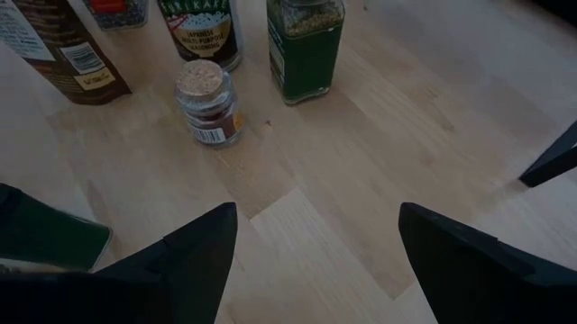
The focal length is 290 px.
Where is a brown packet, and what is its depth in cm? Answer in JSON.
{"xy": [67, 54], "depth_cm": 20.5}
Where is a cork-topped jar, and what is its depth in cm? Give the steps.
Pixel: (209, 103)
Endpoints: (195, 60), (220, 145)
Apparent size = √((220 − 195)² + (145 − 60)²) = 89 px
Physical size ≈ 6.4 cm
Depth = focal length × physical size / apparent size = 290 × 6.4 / 89 = 20.9 cm
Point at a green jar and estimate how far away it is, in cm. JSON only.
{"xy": [306, 45], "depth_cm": 19.8}
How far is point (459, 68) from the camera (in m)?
0.278
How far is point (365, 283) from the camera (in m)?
0.193
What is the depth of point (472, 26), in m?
0.306
